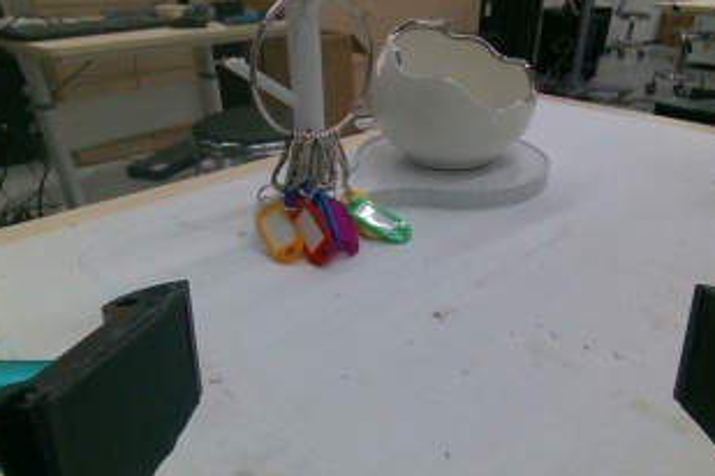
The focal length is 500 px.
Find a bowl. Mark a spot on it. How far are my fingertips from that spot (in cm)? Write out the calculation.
Where the fingertips would meet: pixel (429, 308), depth: about 11.4 cm
Bowl: pixel (452, 91), depth: about 35.7 cm
Ahead = object depth - fingertip depth = 35.7 - 11.4 = 24.3 cm
Right of the fingertips: about 3.7 cm
Down from the fingertips: about -13.9 cm
Distance = sqrt(ahead^2 + right^2 + down^2) = sqrt(24.3^2 + 3.7^2 + (-13.9)^2) = 28.2 cm
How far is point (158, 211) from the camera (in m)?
0.377
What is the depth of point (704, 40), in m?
3.709
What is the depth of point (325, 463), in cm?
19.1
